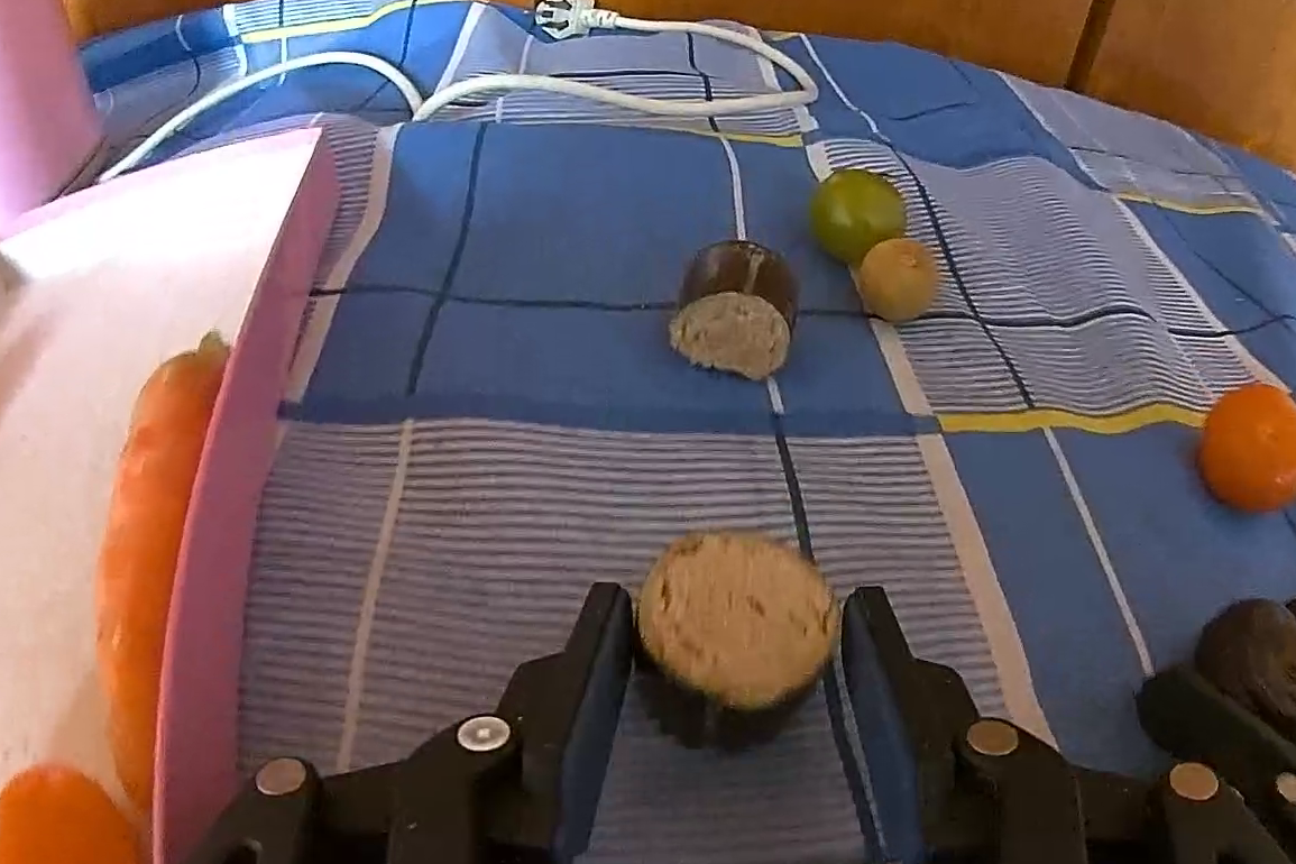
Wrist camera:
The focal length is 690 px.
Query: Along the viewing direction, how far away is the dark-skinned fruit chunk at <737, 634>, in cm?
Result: Approximately 9.9 cm.
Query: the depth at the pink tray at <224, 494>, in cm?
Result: Approximately 10.7 cm.
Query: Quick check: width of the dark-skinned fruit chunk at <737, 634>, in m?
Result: Approximately 0.030 m.
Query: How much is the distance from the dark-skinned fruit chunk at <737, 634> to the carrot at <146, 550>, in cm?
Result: Approximately 11.0 cm.
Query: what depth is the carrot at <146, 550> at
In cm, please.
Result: Approximately 9.2 cm.
